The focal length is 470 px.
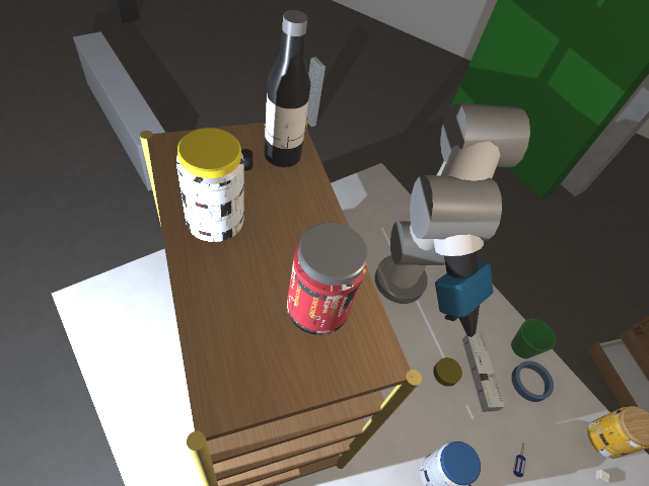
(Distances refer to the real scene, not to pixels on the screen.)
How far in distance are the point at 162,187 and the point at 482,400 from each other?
2.863ft

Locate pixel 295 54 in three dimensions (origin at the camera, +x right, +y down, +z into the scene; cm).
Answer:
(-3.7, -24.2, 59.9)

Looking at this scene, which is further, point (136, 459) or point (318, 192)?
point (136, 459)

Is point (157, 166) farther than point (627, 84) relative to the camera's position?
No

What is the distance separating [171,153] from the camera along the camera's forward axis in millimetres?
727

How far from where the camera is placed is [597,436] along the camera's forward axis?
1.08 meters

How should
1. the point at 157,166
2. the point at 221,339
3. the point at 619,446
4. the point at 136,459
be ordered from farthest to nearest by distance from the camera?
the point at 619,446 > the point at 136,459 > the point at 157,166 > the point at 221,339

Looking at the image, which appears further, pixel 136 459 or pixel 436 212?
pixel 136 459

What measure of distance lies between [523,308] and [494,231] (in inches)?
60.41

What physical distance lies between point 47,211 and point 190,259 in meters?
1.80

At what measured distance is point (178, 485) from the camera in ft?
3.07

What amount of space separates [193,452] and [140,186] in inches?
76.33

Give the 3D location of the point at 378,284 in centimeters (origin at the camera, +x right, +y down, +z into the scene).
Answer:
(14.5, 11.0, 125.2)

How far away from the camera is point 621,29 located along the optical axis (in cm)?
191.4

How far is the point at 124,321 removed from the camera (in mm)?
1117

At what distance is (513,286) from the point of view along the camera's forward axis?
2.19m

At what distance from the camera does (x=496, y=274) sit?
2.21 m

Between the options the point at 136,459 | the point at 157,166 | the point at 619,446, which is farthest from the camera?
the point at 619,446

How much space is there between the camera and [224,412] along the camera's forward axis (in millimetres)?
515

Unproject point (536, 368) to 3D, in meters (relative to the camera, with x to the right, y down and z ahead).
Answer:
(0.535, 0.315, 1.180)

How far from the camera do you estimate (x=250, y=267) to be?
62.7cm

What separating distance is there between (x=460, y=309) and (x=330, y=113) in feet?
6.98

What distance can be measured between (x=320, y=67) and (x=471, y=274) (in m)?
1.81
